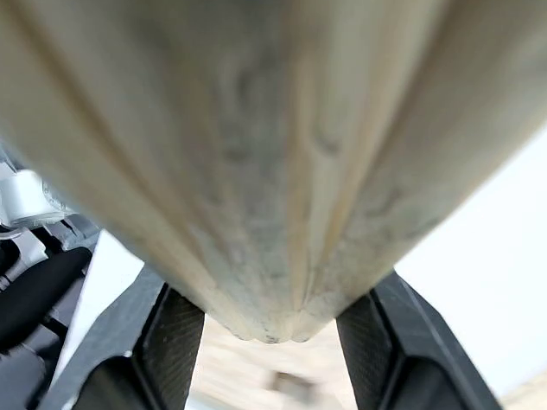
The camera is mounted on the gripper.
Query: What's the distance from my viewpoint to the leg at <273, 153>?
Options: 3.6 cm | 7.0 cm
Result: 3.6 cm
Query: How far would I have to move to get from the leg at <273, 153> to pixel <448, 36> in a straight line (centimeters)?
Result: 2.3 cm
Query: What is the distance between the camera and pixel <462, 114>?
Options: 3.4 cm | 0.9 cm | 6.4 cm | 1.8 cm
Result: 3.4 cm
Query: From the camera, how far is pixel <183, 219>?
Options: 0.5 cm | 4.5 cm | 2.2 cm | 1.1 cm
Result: 4.5 cm
